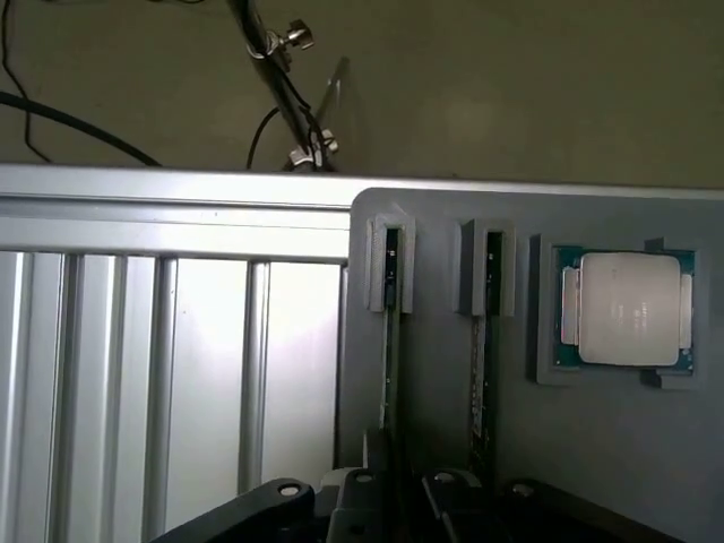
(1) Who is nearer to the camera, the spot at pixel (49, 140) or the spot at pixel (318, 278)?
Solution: The spot at pixel (318, 278)
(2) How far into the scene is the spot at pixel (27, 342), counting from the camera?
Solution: 0.188 m
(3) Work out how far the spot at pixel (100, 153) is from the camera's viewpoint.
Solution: 1.049 m
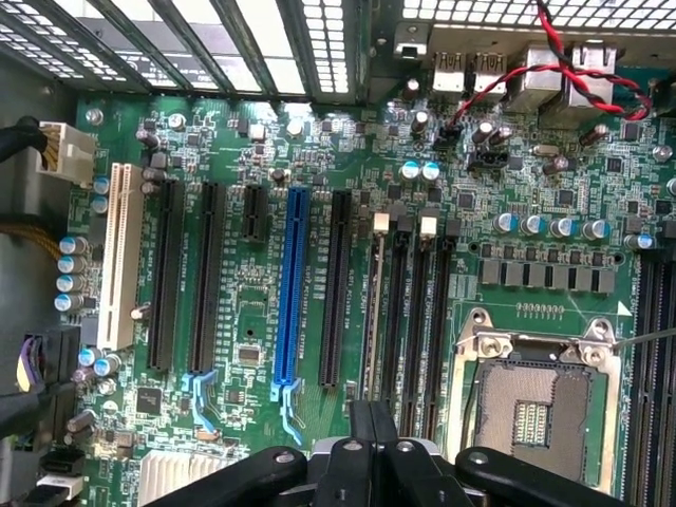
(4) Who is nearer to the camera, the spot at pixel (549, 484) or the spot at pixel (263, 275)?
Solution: The spot at pixel (549, 484)
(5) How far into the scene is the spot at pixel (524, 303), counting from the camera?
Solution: 0.194 m
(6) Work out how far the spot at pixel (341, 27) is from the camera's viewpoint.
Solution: 0.134 m
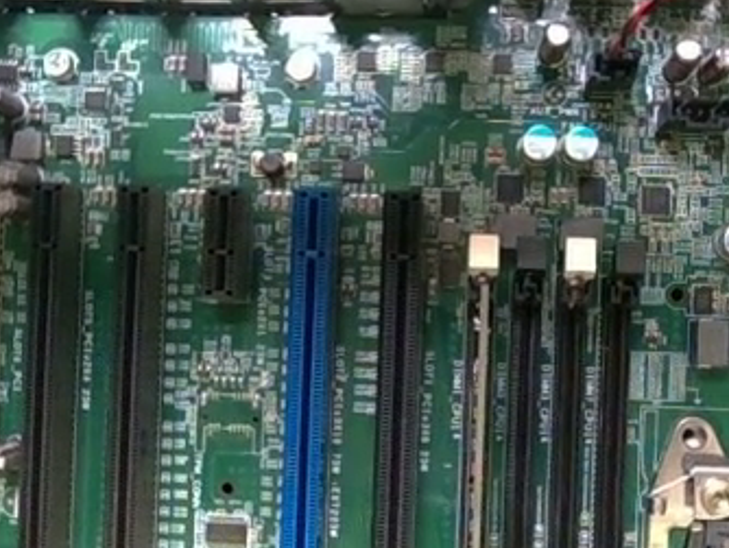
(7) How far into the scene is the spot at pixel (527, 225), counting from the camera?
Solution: 0.196 m
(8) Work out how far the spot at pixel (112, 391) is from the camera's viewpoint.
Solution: 0.200 m
